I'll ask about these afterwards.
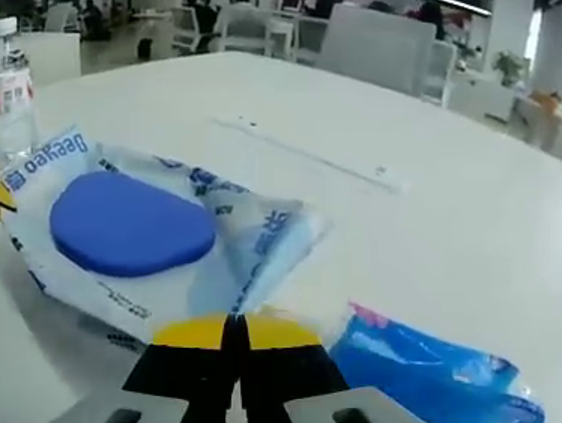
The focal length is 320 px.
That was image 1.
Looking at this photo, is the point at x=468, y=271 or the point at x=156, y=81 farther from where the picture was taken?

the point at x=156, y=81

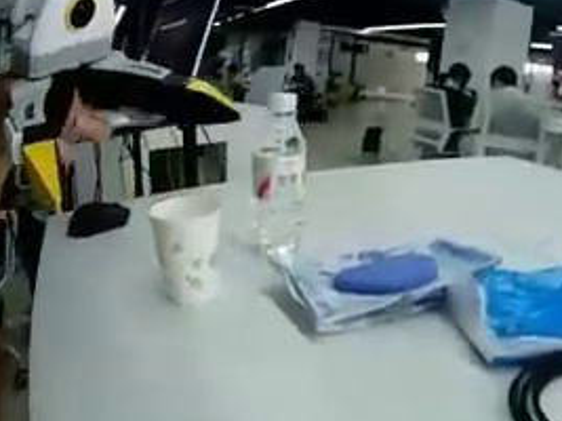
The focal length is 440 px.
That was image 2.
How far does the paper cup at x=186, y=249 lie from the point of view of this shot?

about 40.9 cm

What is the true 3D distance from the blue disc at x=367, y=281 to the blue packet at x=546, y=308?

about 17.0 cm

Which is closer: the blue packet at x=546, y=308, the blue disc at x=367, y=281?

the blue packet

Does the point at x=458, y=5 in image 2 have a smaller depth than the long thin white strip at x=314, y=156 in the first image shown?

no

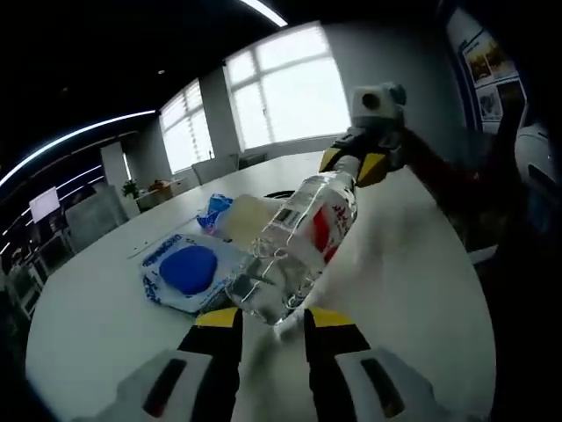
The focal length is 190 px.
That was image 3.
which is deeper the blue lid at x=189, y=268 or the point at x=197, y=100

the point at x=197, y=100

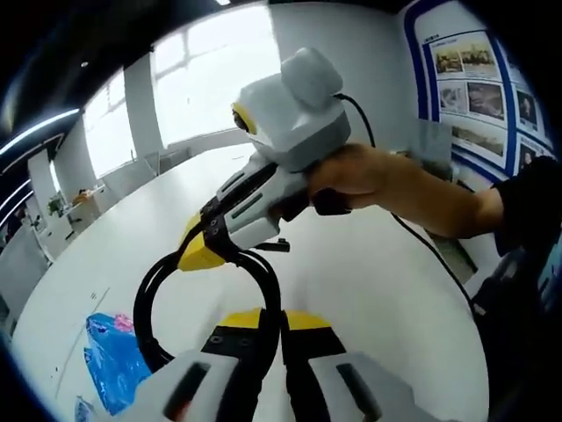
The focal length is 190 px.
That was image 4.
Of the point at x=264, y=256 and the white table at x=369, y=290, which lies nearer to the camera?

the white table at x=369, y=290

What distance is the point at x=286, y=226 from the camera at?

about 32.4 cm

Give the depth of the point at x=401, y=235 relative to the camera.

about 25.9 cm

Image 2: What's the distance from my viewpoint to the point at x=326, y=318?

about 35.9 cm

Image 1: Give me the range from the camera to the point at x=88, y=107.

about 45.9 cm

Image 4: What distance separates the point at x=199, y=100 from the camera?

about 176.8 cm

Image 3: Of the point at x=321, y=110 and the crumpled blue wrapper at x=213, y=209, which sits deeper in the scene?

the point at x=321, y=110

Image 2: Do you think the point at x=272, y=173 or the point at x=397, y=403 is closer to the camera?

the point at x=397, y=403

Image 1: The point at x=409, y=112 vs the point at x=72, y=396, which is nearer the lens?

the point at x=72, y=396

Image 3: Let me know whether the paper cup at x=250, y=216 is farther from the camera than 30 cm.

no

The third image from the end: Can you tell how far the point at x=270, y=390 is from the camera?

about 30.2 cm

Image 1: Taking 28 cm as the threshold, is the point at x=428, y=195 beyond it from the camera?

yes

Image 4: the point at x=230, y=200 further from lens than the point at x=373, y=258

no

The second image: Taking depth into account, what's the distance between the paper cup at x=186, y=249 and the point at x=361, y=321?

about 17.2 cm

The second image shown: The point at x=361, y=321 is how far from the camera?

about 37.3 cm

